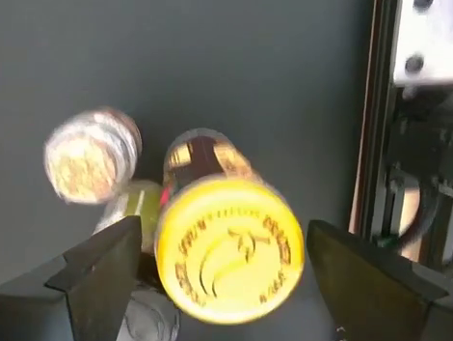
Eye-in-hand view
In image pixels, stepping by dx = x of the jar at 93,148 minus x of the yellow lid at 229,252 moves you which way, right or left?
left

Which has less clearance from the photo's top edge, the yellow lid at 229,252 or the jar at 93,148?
the jar

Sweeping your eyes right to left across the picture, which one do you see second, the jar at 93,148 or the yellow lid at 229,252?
the jar

